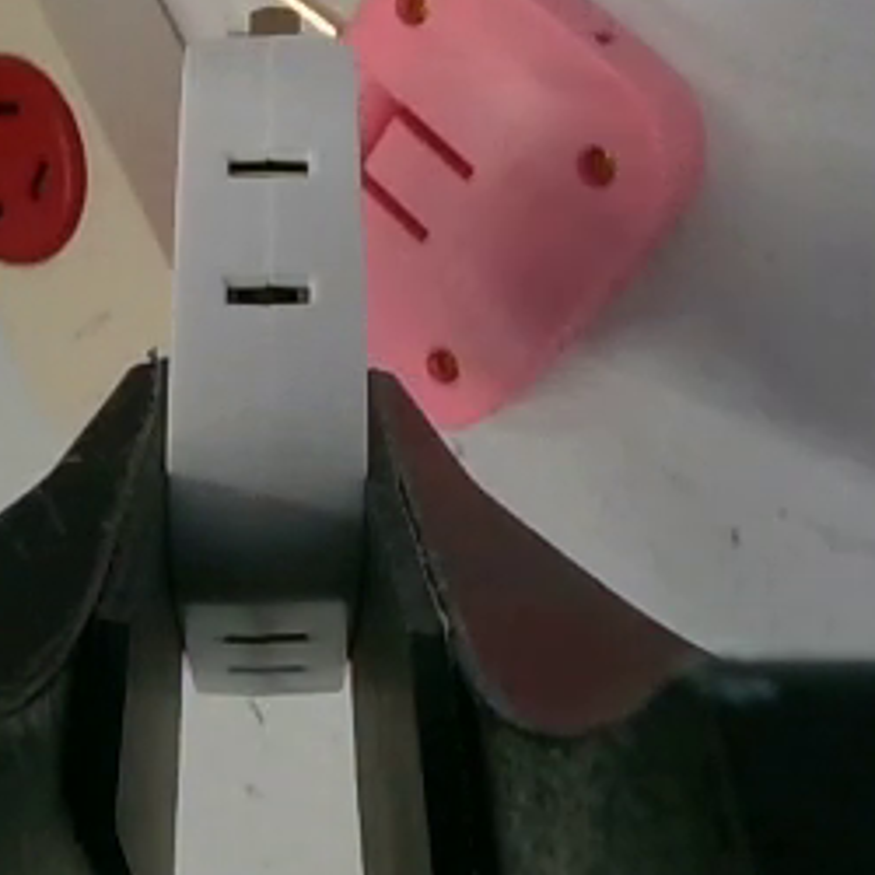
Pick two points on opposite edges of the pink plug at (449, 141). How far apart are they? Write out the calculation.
Actual span ≈ 5.2 cm
Endpoints: (351, 43), (606, 298)
Span in the image = √((606 - 351)² + (298 - 43)²) = 361 px
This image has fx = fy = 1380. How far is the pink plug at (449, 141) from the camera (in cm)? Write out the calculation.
Depth = focal length · actual span / span in the image = 1380 · 5.2 / 361 = 19.9 cm
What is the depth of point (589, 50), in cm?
18.3
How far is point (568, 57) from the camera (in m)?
0.184
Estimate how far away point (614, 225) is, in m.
0.184
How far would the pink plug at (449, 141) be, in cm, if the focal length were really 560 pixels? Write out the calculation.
Depth = focal length · actual span / span in the image = 560 · 5.2 / 361 = 8.1 cm
